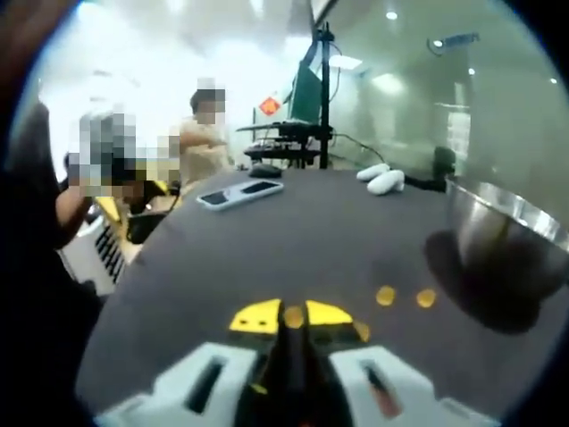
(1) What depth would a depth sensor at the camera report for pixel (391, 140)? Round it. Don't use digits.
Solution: Seventy-two centimetres.
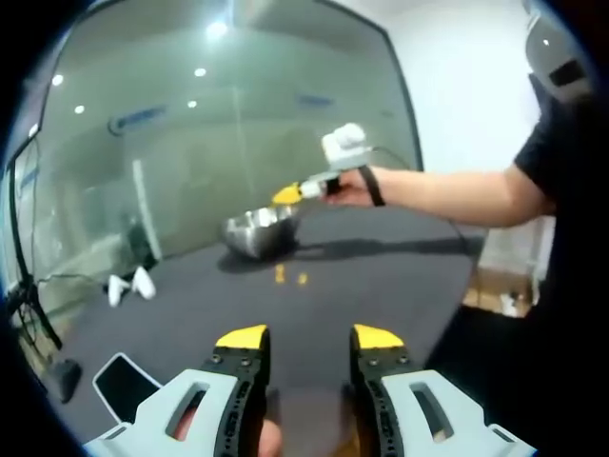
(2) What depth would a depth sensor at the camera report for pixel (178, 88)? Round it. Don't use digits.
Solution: Forty-nine centimetres.
